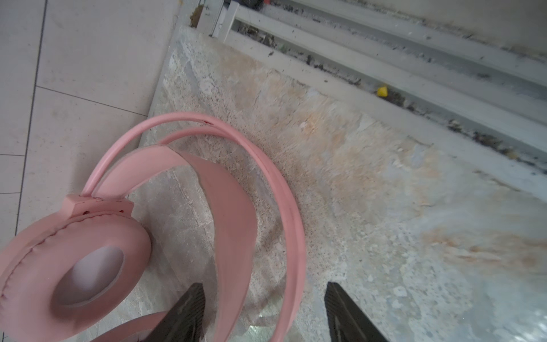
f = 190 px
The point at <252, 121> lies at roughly 14.7 centimetres from the camera.
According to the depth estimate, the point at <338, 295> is 7.9 centimetres from the camera.
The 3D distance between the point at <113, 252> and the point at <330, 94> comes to 21.5 centimetres.
